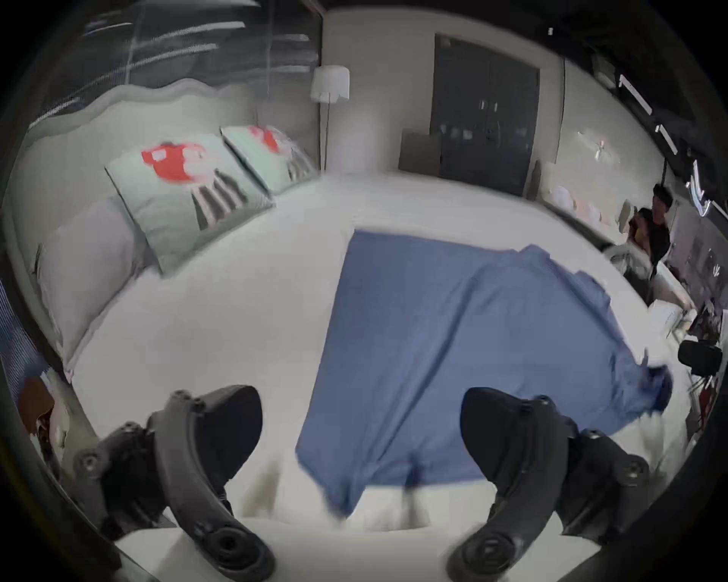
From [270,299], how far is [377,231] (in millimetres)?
286

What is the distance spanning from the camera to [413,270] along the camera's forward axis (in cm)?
35.4

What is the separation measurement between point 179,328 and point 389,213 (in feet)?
1.818

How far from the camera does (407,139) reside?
1644mm

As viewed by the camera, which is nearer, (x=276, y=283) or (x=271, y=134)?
(x=276, y=283)

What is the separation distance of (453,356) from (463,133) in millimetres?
2941

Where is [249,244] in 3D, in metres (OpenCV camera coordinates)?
(-0.250, -0.099, 0.419)

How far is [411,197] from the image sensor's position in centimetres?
74.0

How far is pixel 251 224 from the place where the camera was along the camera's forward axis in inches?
20.08

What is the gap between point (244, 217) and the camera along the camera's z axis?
0.501m

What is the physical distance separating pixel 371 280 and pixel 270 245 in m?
0.235

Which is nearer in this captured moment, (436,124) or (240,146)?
(240,146)

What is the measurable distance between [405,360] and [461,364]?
64mm

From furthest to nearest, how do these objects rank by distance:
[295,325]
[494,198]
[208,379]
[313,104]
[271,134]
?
[313,104], [494,198], [271,134], [295,325], [208,379]

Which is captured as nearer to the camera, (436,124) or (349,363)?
(349,363)

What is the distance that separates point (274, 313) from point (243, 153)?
2.595 feet

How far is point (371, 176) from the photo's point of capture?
1.101 m

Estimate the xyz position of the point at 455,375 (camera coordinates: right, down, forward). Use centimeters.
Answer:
(9.7, 9.1, 20.7)

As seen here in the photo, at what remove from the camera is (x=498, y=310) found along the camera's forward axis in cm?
28.1

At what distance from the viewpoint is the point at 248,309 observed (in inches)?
10.79

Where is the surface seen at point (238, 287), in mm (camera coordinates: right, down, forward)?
(-204, -6, 310)

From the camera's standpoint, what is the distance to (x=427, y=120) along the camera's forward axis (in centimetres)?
200.5

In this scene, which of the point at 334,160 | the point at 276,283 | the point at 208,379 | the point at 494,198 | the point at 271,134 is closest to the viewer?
the point at 208,379
